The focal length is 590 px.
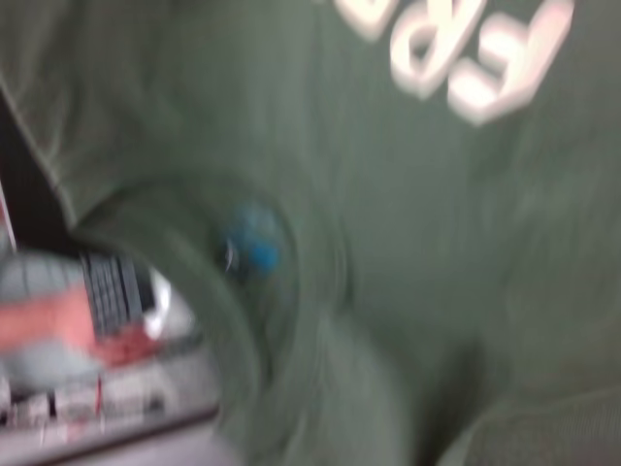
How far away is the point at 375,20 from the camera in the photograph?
10.76 inches

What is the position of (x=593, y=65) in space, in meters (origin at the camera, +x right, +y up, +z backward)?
(0.100, 0.061, -0.214)

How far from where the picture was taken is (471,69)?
245 millimetres

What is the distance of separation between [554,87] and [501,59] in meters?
0.025

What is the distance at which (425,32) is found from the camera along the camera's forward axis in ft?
0.845

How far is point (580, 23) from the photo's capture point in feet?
0.709

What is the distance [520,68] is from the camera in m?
0.232

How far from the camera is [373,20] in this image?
27.4cm

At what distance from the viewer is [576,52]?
8.56 inches

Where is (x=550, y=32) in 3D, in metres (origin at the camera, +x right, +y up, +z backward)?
(0.088, 0.076, -0.223)

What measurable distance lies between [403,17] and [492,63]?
0.162 feet

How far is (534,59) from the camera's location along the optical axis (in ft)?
0.747

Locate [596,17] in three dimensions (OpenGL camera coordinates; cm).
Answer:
(10.0, 7.8, -21.3)

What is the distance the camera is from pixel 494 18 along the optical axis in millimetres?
237
